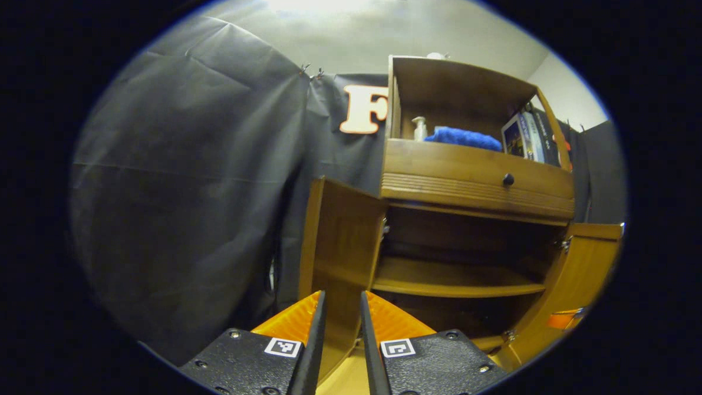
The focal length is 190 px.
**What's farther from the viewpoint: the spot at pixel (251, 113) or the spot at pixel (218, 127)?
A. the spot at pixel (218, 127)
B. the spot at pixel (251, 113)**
B. the spot at pixel (251, 113)

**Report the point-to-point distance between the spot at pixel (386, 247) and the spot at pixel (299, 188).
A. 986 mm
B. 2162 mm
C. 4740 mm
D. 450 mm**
D. 450 mm

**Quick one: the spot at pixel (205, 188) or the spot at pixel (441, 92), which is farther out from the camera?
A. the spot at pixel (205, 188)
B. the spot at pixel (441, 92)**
B. the spot at pixel (441, 92)

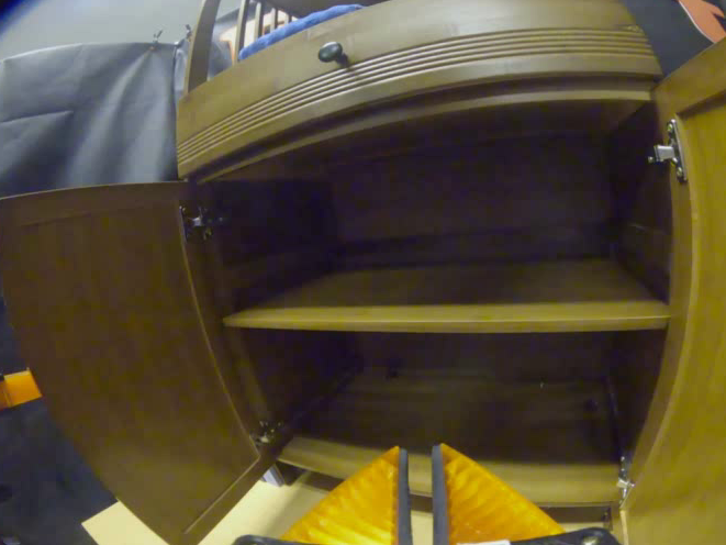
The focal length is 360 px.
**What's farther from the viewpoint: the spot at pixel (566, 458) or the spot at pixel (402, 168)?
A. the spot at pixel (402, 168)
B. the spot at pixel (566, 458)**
A. the spot at pixel (402, 168)

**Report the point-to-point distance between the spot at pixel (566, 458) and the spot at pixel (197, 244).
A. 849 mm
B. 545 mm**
B. 545 mm

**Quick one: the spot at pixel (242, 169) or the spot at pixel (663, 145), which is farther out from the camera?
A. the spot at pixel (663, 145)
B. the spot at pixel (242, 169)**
B. the spot at pixel (242, 169)

